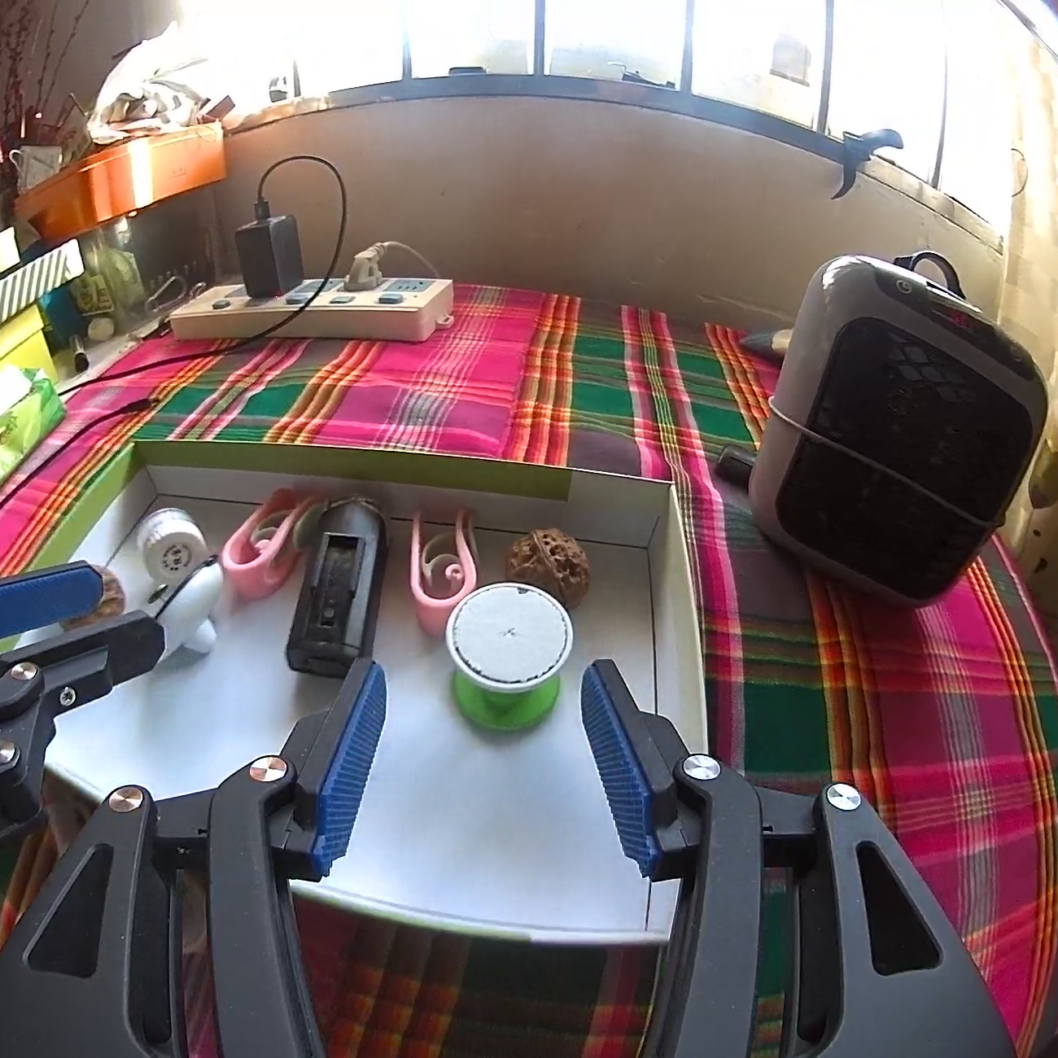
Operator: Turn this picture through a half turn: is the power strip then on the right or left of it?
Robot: right
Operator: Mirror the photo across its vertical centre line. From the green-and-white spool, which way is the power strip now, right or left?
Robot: right
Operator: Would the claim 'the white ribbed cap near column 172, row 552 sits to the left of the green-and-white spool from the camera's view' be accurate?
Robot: yes
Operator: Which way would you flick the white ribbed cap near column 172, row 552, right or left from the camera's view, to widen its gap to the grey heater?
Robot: left
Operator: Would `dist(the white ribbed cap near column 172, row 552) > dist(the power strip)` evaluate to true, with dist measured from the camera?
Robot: no
